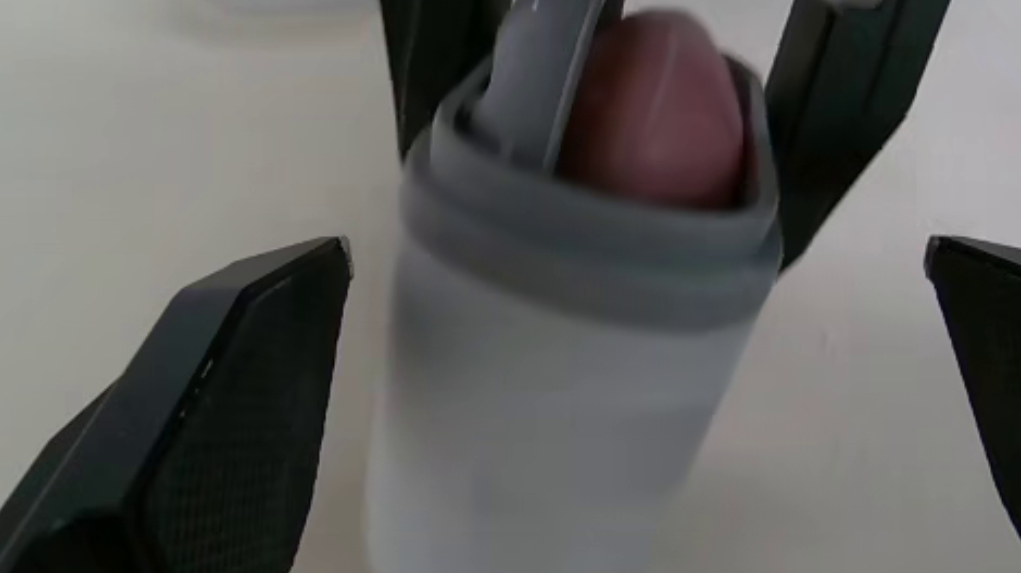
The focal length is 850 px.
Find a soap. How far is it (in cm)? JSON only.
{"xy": [652, 133], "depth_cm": 9.5}
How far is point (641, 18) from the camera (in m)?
0.102
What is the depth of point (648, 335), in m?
0.090
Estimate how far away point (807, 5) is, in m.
0.119
